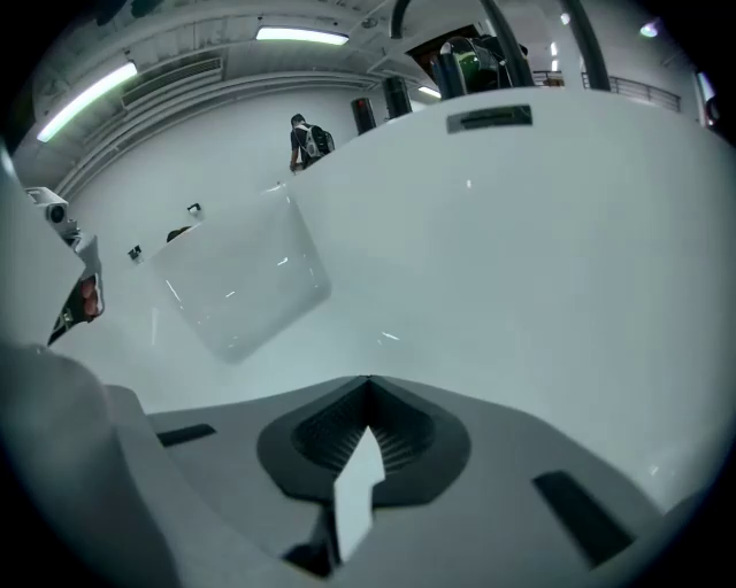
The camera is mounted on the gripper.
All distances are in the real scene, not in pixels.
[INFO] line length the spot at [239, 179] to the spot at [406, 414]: 221.7cm.
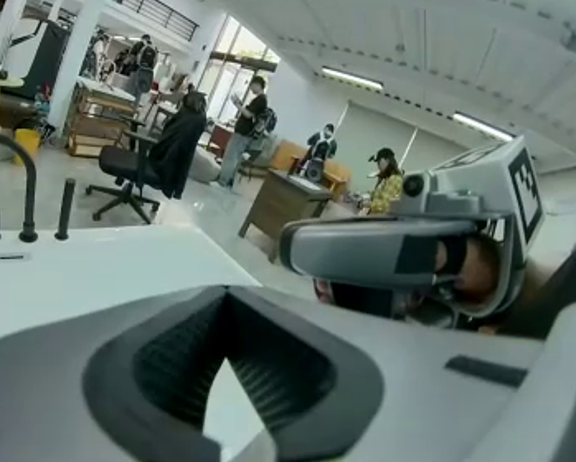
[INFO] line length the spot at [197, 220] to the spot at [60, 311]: 130.3cm.
